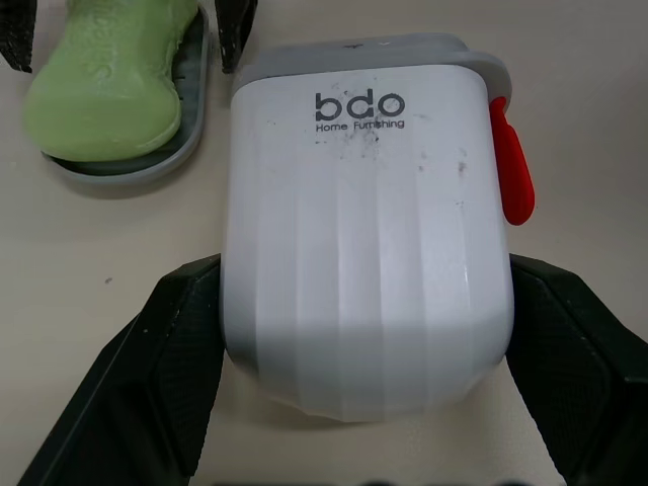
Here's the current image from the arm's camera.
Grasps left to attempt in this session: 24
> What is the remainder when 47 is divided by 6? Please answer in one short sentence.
The remainder is 5.
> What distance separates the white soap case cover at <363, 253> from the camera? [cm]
7 cm.
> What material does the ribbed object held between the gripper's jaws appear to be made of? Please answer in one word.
Plastic
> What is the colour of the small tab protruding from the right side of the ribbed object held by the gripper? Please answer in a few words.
Bright red
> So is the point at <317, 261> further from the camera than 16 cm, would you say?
No.
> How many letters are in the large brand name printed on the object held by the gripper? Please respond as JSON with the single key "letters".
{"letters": 3}
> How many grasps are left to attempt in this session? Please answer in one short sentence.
There are 24 grasps left to attempt in this session.
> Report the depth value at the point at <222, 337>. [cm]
8 cm.
